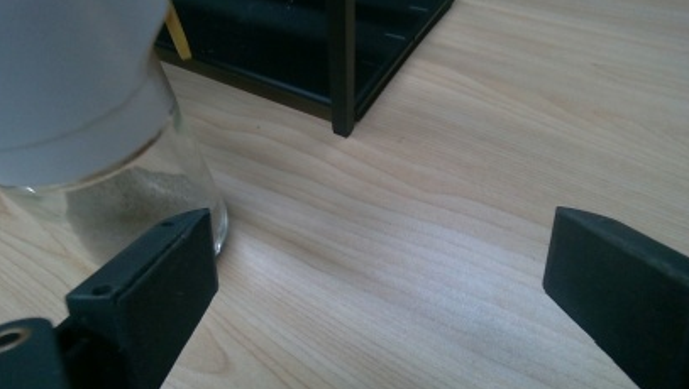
Q1. I'm trying to tell which is farther from the camera, pixel x=598, y=61 or pixel x=16, y=66. Answer in a sentence.
A1. Pixel x=598, y=61 lies farther out.

Q2. Tell me: pixel x=625, y=301 or the pale-filled jar near x=88, y=120, which is nearer the camera? Answer in a sentence.
A2. Pixel x=625, y=301 sits closer.

Q3. What's the straight distance from pixel x=625, y=301 over to pixel x=70, y=330 (mm)? Roughly is fine. Tell me briefly.
A3. Roughly 92 millimetres in a straight line.

Q4. Could you tell me how far apart pixel x=176, y=149 and the pale-filled jar near x=88, y=120 really are (mm)? Roughly is fine. Tell me briefly.
A4. Estimated: 33 millimetres.

Q5. Compute the depth of pixel x=539, y=198 in camera coordinates. I need it in mm. Roughly is fine. Tell me briefly.
A5. Approximately 194 millimetres.

